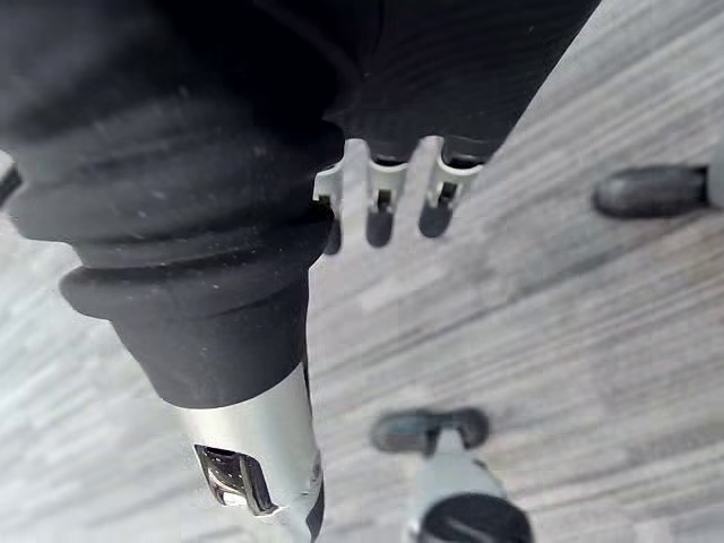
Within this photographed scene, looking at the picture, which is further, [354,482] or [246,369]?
[354,482]

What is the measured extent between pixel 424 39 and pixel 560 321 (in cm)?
54.6

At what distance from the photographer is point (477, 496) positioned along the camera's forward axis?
1.036ft

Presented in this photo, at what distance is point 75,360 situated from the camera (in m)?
0.877

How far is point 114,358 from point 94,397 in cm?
13.6

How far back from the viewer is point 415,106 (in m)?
0.088

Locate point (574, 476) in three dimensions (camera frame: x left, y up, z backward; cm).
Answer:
(-33.5, -29.4, -51.6)

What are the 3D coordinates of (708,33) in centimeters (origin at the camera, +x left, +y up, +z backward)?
(-47.9, 33.7, -43.7)

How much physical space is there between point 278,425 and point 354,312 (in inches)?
21.10

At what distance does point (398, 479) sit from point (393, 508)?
0.183 feet

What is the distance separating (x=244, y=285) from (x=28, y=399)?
132.8 cm

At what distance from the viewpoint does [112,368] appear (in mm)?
827

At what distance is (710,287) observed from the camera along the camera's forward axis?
45.4 centimetres

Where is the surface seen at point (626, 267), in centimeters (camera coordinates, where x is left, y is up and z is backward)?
(-38.8, 2.2, -48.4)

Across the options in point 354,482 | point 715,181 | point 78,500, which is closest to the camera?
point 715,181

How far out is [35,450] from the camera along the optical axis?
96.4 centimetres

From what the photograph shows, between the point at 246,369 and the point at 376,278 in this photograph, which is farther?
the point at 376,278

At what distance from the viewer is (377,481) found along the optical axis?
604 mm

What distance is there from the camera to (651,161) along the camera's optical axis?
0.468 meters

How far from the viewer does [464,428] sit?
552 mm

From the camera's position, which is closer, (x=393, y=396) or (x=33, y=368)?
(x=393, y=396)

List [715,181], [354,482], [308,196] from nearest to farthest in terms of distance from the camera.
[308,196]
[715,181]
[354,482]

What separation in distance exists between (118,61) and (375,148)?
0.313ft
